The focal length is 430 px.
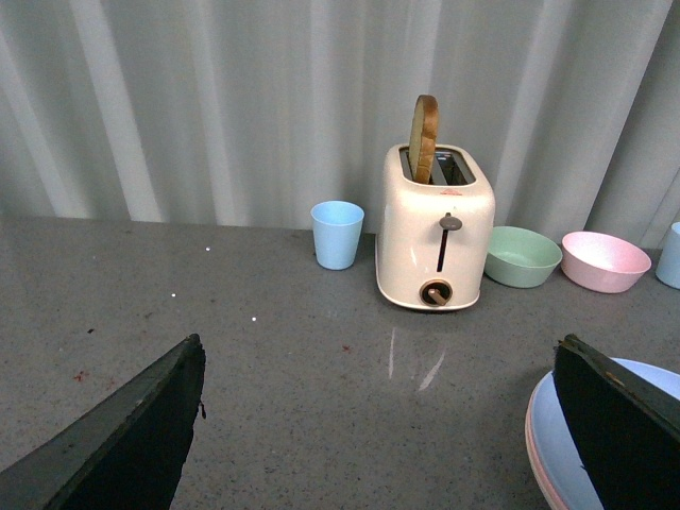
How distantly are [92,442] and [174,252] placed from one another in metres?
0.653

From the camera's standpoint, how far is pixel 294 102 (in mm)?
640

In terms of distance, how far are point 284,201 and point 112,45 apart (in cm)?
33.5

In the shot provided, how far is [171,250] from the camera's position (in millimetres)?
682

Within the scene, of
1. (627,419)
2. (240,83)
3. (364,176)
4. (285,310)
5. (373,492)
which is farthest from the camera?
(364,176)

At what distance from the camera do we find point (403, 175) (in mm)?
532

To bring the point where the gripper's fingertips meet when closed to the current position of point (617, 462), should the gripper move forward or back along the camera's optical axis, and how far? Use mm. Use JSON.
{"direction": "back", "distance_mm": 22}

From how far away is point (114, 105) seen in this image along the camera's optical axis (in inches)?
24.93

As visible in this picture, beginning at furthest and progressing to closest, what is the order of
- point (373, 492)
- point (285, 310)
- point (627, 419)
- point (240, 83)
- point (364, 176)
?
1. point (364, 176)
2. point (240, 83)
3. point (285, 310)
4. point (373, 492)
5. point (627, 419)

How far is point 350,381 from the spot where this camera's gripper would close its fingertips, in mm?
372

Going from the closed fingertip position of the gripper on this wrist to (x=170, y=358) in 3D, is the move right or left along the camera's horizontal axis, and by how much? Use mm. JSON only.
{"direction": "left", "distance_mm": 44}

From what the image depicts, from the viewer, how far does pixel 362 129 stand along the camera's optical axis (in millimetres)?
678

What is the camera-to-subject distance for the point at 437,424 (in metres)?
0.414

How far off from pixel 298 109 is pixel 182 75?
7.04 inches

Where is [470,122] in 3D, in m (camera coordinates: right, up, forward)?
(0.207, 0.220, 0.670)

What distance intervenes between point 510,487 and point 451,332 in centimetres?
20.2

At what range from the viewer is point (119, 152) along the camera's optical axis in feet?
2.230

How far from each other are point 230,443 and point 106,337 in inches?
8.82

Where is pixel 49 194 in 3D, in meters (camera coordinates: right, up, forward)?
(-0.508, 0.116, 0.736)

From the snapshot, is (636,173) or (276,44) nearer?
(276,44)

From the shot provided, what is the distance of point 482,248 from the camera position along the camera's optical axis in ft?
1.678

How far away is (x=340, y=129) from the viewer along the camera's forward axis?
0.664 m

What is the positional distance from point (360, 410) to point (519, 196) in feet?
1.618

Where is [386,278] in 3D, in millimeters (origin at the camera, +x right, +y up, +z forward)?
(61, -23, 559)

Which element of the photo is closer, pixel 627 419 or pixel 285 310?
pixel 627 419

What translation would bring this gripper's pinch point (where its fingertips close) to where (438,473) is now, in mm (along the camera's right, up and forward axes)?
(78, -165, 269)

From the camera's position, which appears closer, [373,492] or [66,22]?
[373,492]
